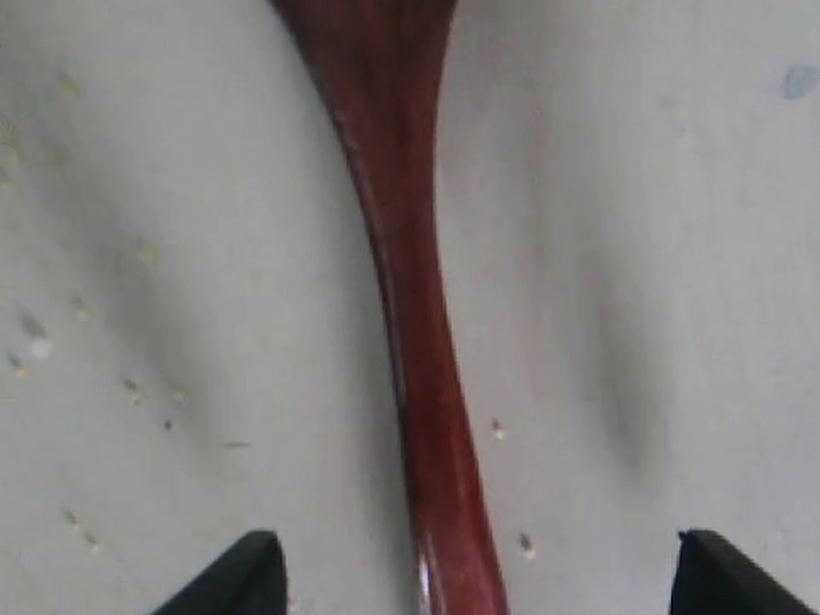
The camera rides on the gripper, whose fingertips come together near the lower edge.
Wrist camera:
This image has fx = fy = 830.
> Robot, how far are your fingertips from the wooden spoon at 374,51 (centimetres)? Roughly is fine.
7
